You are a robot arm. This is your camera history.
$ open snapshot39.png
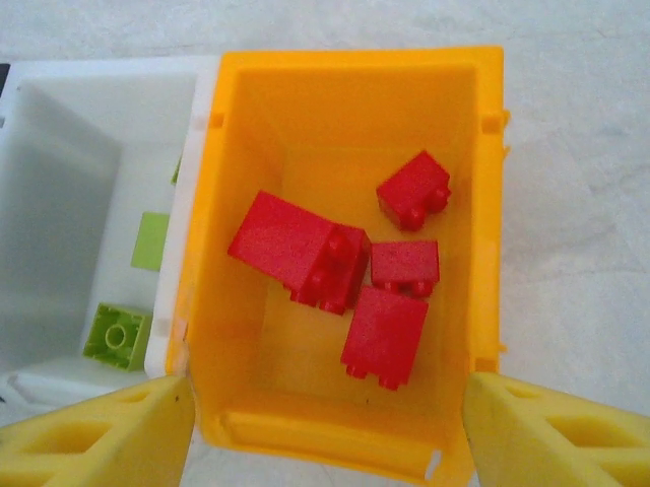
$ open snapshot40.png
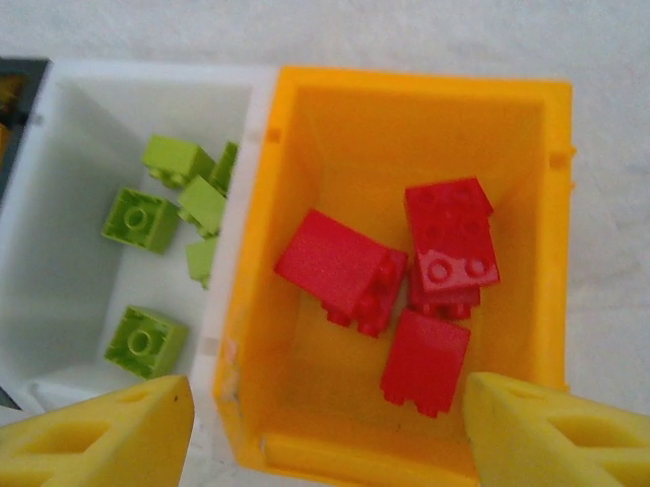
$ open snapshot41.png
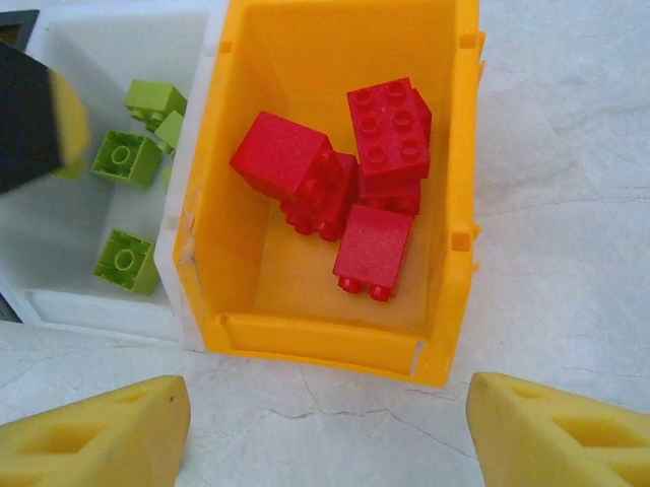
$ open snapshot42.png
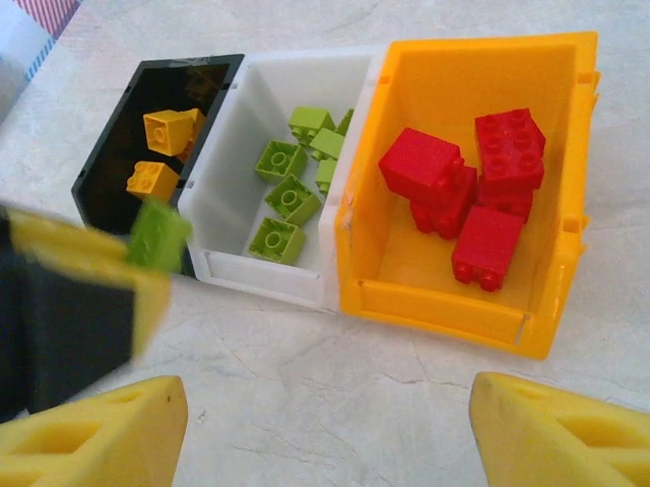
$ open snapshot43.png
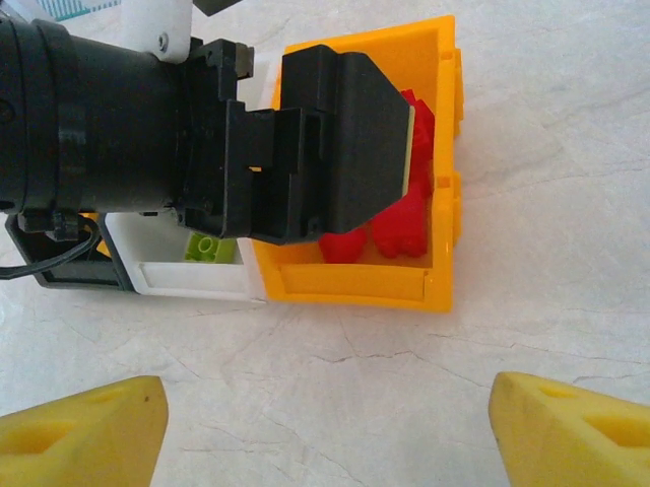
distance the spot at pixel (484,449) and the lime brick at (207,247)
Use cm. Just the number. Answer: 24.1
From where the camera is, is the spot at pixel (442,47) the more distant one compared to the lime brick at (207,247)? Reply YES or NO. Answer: NO.
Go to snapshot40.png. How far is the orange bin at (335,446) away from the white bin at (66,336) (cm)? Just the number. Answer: 16.0
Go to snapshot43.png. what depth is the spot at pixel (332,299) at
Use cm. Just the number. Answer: 24.9
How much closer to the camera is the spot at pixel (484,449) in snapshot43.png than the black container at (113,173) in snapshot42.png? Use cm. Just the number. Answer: 13.2
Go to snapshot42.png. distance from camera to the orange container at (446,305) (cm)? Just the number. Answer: 22.2
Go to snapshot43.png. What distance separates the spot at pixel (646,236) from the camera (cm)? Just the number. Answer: 23.2
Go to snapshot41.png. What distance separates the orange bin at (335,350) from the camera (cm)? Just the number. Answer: 18.7
